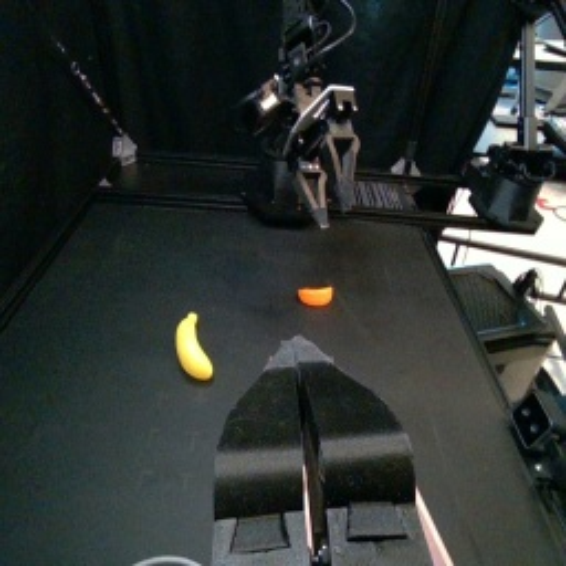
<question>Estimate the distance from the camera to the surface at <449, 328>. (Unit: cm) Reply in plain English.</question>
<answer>Maybe 58.2 centimetres.</answer>
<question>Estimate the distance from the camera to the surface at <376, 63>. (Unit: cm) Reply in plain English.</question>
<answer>Maybe 89.6 centimetres.</answer>
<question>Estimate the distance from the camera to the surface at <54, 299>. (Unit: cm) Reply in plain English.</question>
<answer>Maybe 59.1 centimetres.</answer>
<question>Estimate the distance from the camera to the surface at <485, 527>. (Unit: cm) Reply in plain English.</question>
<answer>Maybe 37.7 centimetres.</answer>
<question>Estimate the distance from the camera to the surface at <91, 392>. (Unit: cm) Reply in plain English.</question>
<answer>Maybe 46.9 centimetres.</answer>
